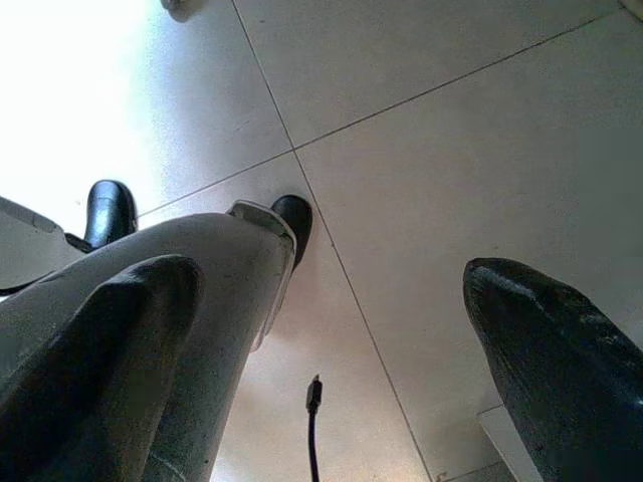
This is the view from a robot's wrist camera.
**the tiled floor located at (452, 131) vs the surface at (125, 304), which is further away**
the tiled floor located at (452, 131)

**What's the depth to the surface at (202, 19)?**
57.2 centimeters

